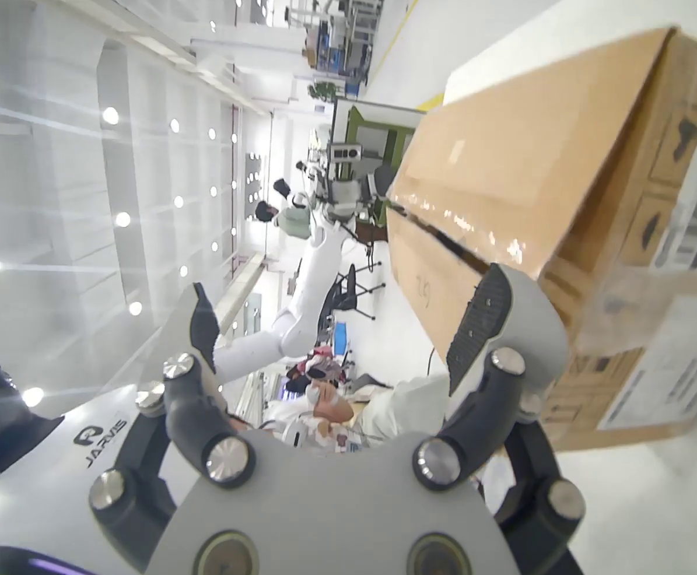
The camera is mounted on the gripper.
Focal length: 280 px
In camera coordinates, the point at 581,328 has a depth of 5.2 inches.
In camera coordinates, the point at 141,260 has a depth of 182.4 inches.
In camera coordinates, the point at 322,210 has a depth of 20.3 inches.
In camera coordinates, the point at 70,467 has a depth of 12.5 inches.
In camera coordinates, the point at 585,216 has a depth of 4.9 inches.
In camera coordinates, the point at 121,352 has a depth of 181.7 inches.
